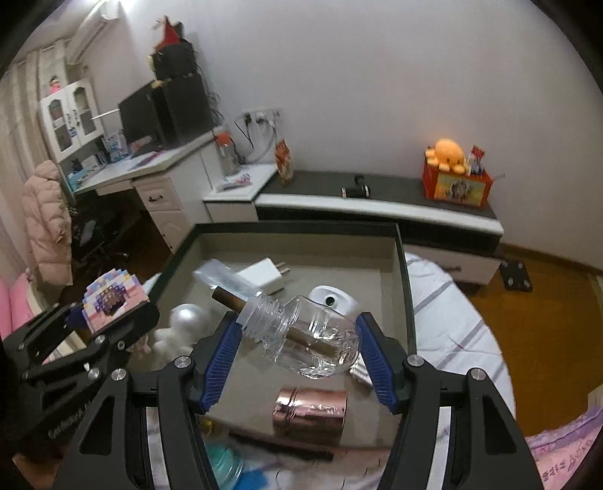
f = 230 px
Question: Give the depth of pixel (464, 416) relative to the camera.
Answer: 4.8cm

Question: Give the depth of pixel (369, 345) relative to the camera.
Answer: 9.4cm

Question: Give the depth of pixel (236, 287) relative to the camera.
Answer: 21.9cm

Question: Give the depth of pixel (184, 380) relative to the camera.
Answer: 6.5cm

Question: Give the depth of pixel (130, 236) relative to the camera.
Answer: 187.0cm

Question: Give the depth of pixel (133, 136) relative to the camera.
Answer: 116.8cm

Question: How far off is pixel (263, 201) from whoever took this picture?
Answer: 106.6cm

